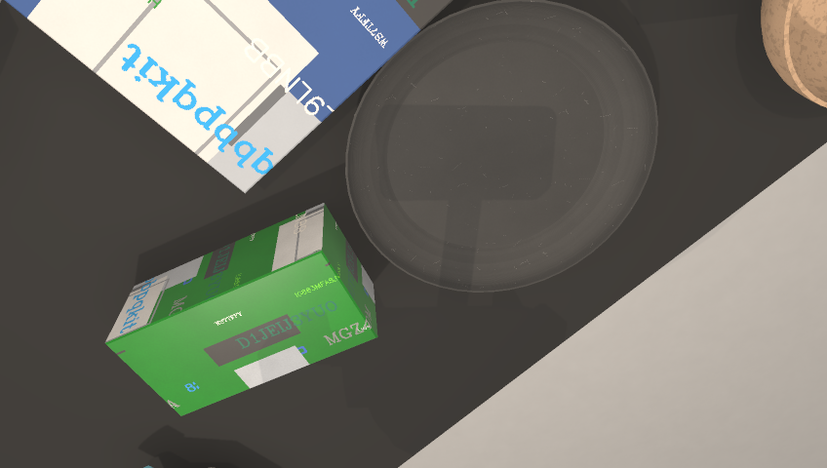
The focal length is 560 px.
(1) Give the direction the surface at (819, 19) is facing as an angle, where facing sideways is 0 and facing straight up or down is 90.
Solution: 90 deg
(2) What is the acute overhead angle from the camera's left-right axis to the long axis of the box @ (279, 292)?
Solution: 23 deg
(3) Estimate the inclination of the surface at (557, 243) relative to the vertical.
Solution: 62 deg
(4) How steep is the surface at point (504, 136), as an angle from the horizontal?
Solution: 0 deg
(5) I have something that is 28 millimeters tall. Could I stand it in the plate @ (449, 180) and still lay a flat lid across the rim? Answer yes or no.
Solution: no
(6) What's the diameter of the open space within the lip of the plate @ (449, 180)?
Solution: 154 millimeters
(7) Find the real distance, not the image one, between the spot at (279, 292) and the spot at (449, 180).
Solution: 104 millimeters
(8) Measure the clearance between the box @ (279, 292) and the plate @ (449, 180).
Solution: 15 millimeters
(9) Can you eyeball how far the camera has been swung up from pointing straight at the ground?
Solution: 33 deg
